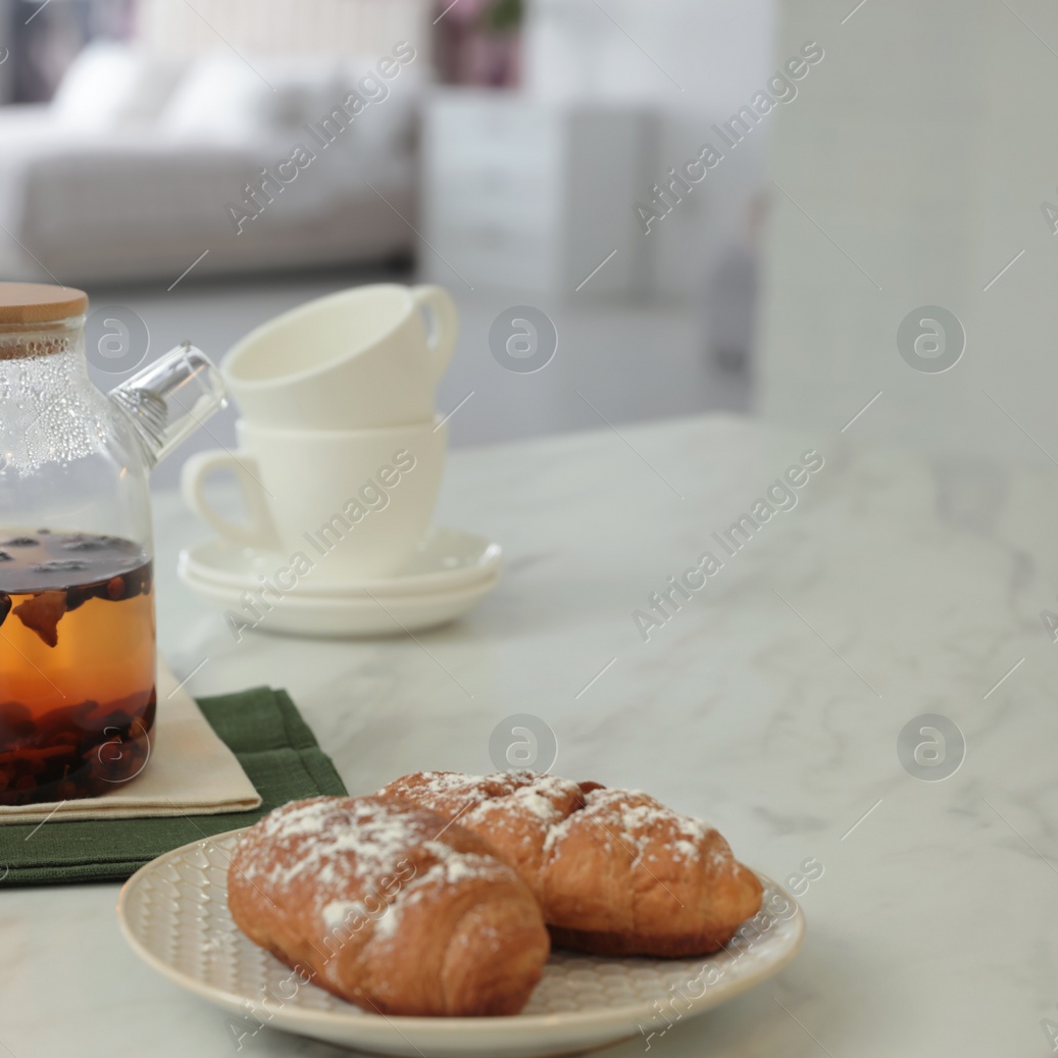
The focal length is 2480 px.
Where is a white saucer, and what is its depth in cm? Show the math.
Pixel: (547, 1027)
Edges: (131, 944), (776, 973)
Apparent size = √((776 - 131)² + (973 - 944)²) = 646 px
True size ≈ 19.1 cm
Distance = focal length · true size / apparent size = 2480 · 19.1 / 646 = 73.3 cm
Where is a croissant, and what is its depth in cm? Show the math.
Pixel: (601, 859)
Edges: (395, 781), (748, 917)
Apparent size = √((748 - 395)² + (917 - 781)²) = 378 px
True size ≈ 11.3 cm
Distance = focal length · true size / apparent size = 2480 · 11.3 / 378 = 74.1 cm
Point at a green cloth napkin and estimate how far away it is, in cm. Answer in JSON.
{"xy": [16, 844], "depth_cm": 84.9}
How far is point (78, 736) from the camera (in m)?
0.875
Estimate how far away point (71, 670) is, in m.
0.867
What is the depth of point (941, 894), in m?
0.839
